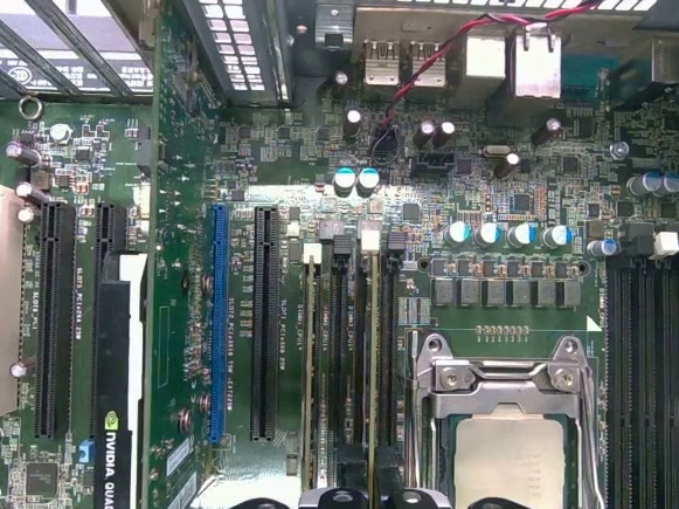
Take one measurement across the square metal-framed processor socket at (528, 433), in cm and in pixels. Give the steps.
Real span ≈ 7.6 cm
Edges: (409, 432), (596, 435)
Span in pixels = √((596 − 409)² + (435 − 432)²) = 187 px
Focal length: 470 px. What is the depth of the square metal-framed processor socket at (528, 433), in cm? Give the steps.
Distance = focal length × real span / span in pixels = 470 × 7.6 / 187 = 19.1 cm
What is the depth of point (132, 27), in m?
0.13
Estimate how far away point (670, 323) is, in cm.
18.8
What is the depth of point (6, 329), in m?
0.17
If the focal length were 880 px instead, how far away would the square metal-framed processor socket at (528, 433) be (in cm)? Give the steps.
Distance = focal length × real span / span in pixels = 880 × 7.6 / 187 = 35.8 cm
